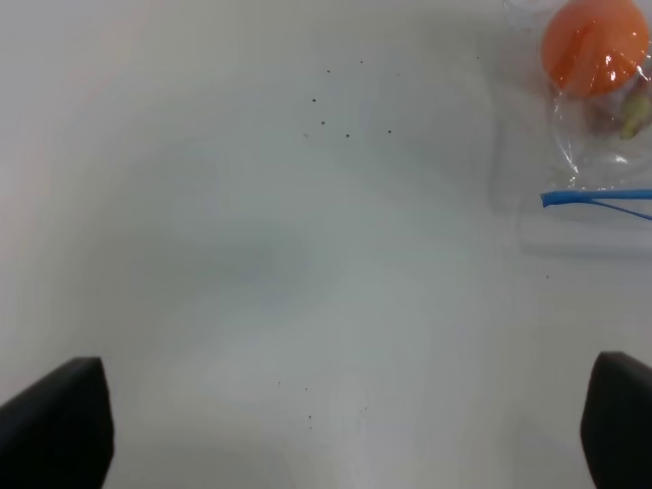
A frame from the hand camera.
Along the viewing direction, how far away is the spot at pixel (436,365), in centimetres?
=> Around 37.4 centimetres
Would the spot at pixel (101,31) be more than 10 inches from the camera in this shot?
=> Yep
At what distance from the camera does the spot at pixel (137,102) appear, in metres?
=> Around 0.509 metres
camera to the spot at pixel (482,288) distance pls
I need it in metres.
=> Around 0.406 metres
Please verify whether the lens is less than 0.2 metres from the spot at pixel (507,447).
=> Nope
